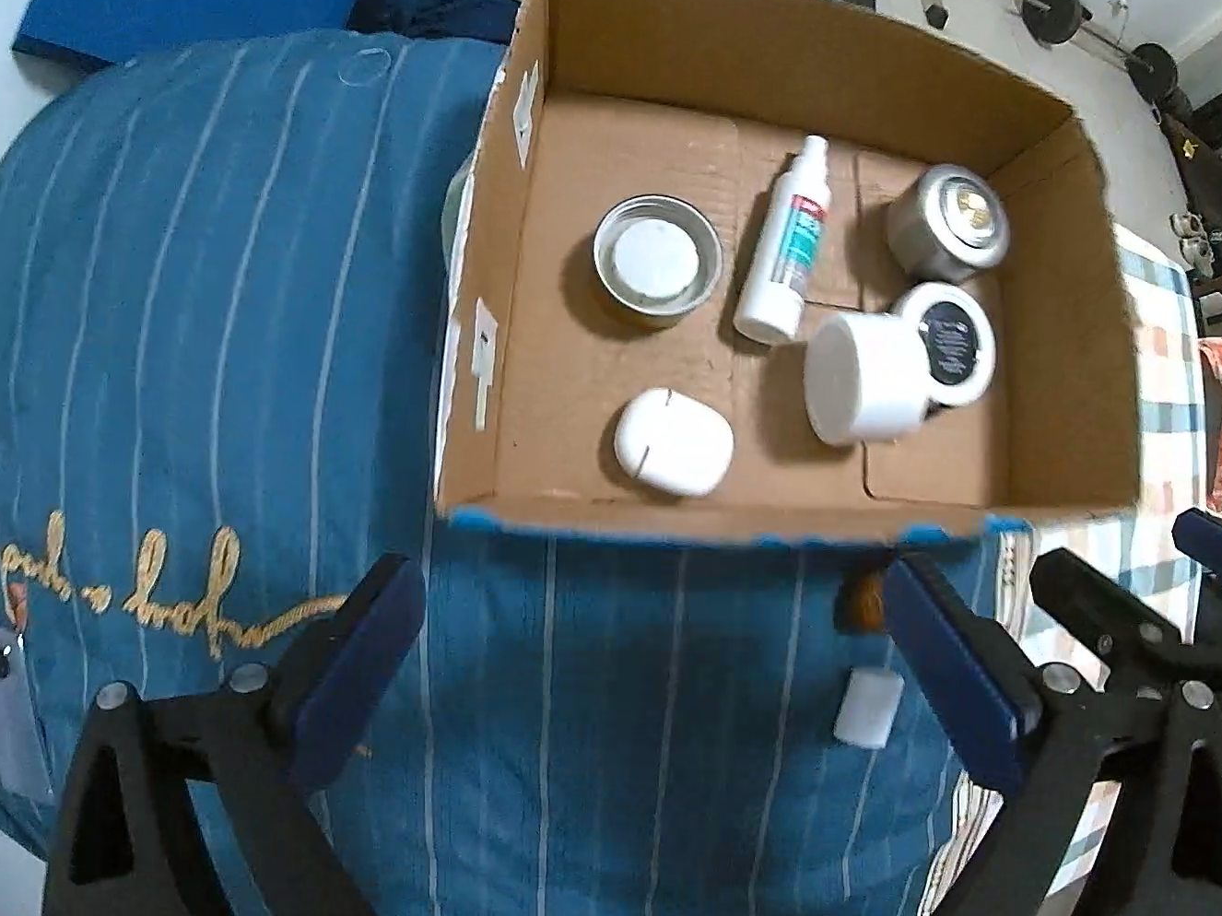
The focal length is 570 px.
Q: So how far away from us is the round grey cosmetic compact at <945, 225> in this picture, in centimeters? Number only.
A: 27.5
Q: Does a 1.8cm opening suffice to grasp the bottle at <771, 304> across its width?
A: No.
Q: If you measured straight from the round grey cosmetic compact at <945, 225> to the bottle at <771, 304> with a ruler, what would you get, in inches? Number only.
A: 4.5
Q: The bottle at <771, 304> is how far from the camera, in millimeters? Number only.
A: 281
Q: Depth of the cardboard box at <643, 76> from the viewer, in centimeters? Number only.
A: 29.5
